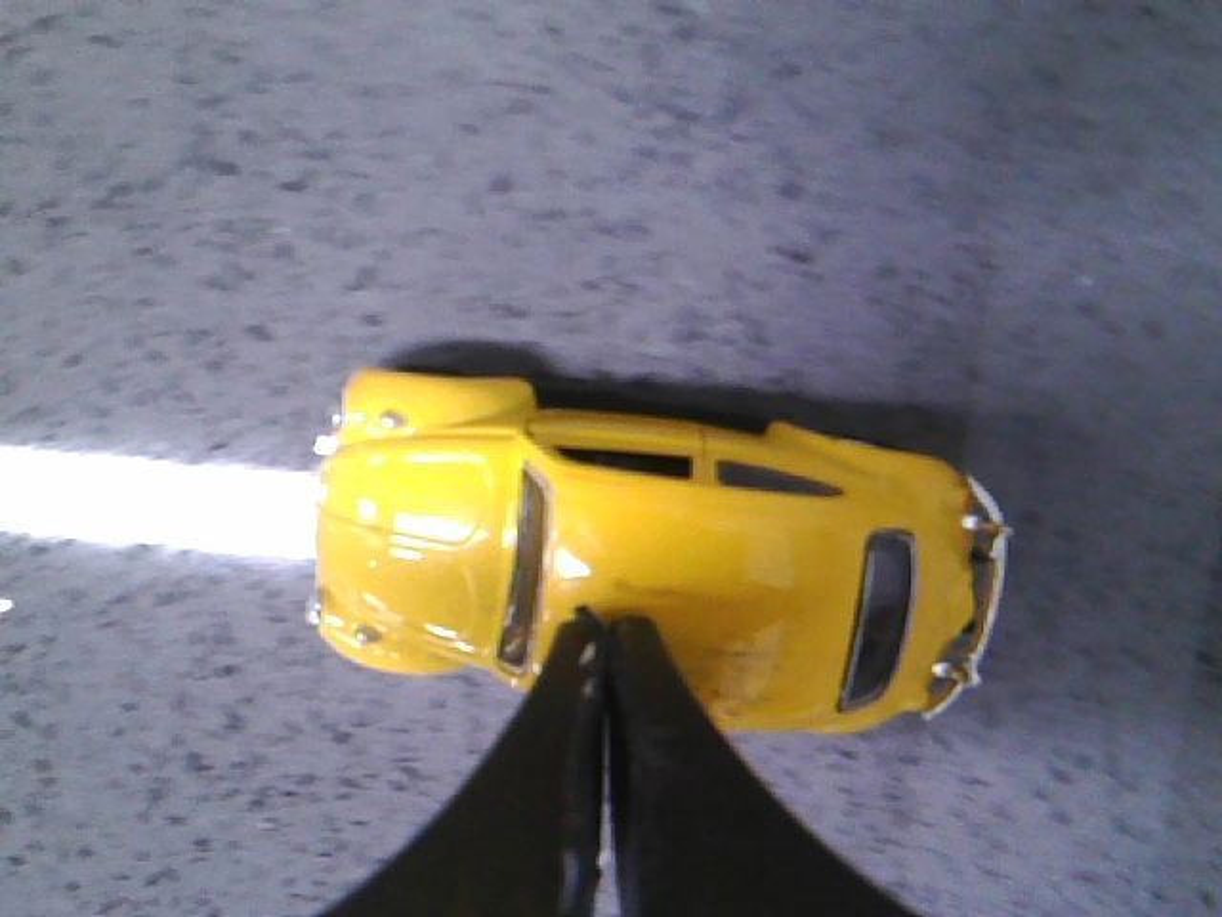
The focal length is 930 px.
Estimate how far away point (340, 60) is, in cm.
15.6
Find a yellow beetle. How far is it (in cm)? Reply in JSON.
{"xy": [816, 574], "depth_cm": 12.9}
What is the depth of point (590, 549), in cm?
12.6
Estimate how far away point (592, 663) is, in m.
0.102
